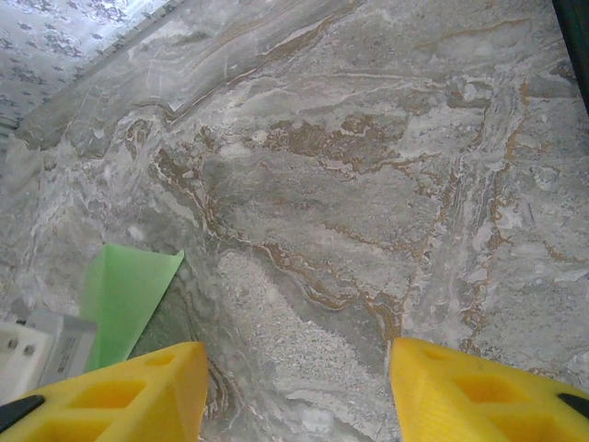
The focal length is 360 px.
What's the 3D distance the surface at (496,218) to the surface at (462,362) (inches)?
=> Looks like 6.0in.
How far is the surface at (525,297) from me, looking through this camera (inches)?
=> Looks like 7.4in.
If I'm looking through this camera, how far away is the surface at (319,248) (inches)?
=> Close to 10.4in.
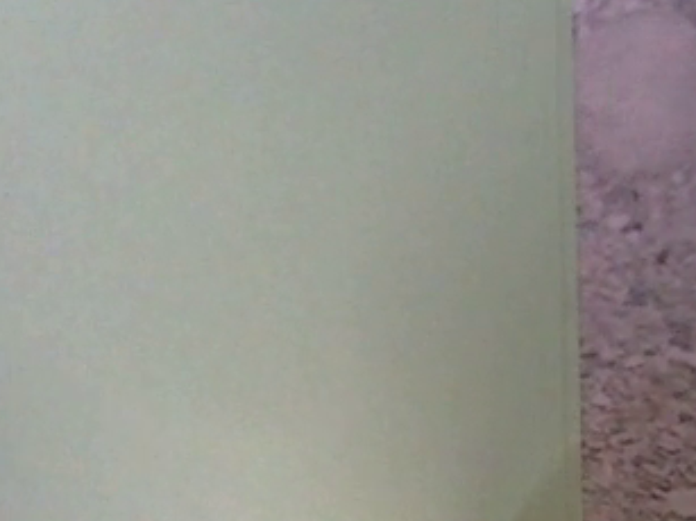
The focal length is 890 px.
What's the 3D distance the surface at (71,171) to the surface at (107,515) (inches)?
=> Looks like 1.9in.
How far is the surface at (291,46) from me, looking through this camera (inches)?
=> Looks like 3.3in.
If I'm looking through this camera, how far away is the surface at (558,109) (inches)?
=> Close to 2.7in.
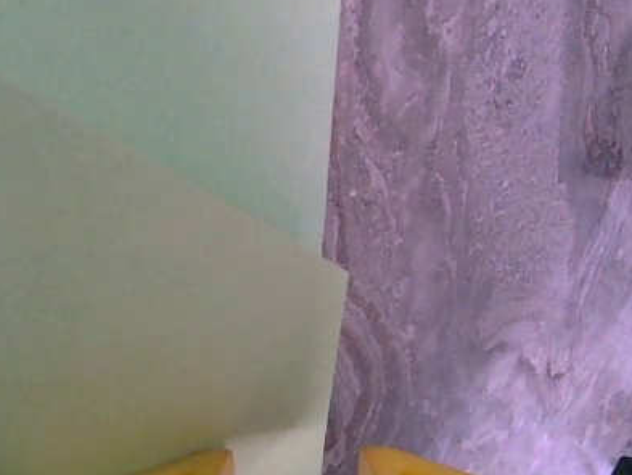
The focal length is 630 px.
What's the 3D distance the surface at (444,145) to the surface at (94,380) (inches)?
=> Looks like 3.4in.
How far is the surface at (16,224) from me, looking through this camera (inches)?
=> Looks like 2.4in.
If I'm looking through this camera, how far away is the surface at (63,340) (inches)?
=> Close to 2.7in.
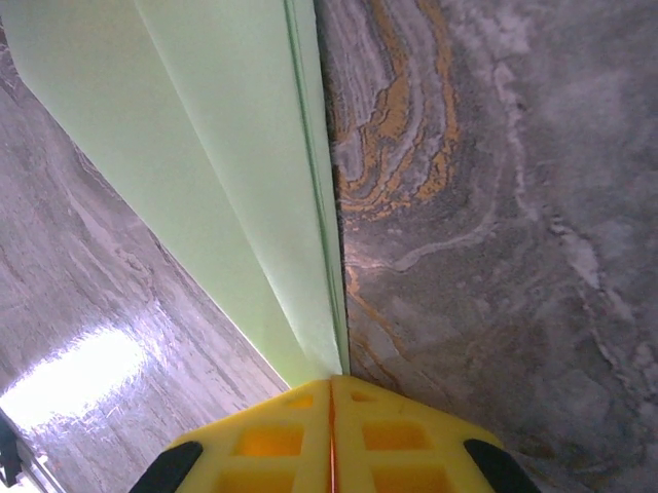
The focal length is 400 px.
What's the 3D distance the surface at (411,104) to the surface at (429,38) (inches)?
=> Looks like 0.4in.
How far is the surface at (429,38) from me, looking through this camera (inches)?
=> Looks like 2.4in.
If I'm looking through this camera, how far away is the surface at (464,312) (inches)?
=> Close to 2.8in.
